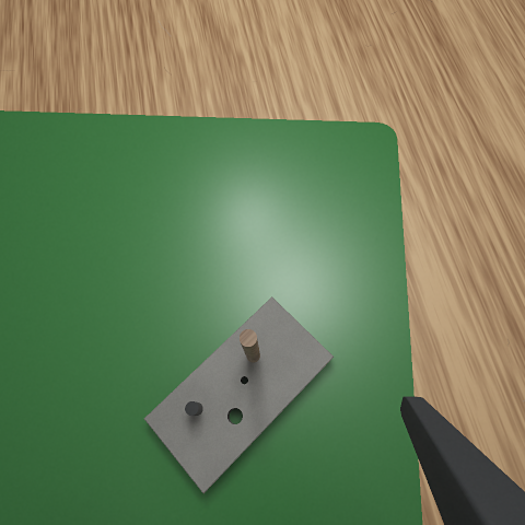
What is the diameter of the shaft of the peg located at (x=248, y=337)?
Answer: 8 millimeters
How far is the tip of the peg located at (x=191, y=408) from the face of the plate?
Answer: 15 millimeters
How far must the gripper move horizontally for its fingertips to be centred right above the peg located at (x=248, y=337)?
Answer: 31 millimeters
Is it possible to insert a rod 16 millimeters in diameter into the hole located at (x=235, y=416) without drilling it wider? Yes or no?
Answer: no
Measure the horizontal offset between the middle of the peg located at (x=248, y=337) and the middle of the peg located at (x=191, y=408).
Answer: 42 millimeters
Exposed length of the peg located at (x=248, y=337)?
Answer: 54 millimeters
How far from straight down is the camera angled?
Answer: 21 degrees
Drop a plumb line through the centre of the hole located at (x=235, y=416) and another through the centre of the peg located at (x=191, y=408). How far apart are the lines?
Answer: 21 millimeters
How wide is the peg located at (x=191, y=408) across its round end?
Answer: 7 millimeters
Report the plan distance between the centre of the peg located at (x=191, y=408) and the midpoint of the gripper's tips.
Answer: 23 millimeters
